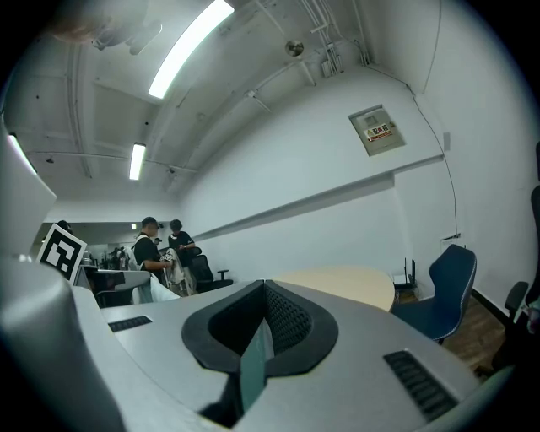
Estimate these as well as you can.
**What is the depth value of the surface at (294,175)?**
approx. 1.50 meters

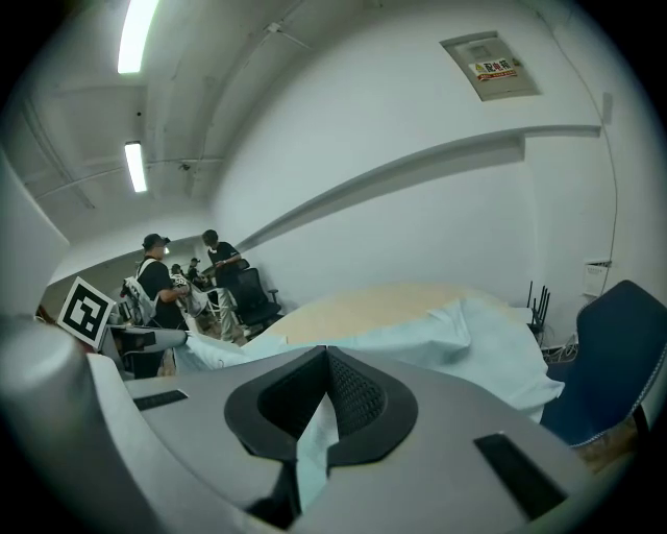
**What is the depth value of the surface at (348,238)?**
approx. 1.38 meters

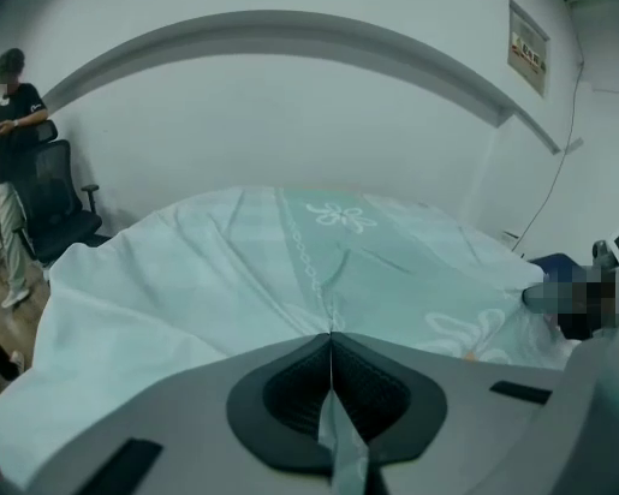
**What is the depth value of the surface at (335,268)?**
approx. 0.23 meters

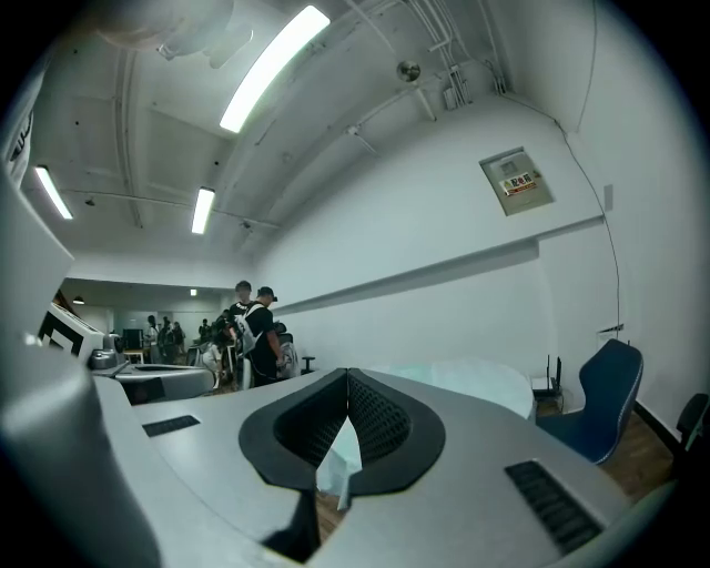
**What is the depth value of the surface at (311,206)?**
approx. 2.43 meters

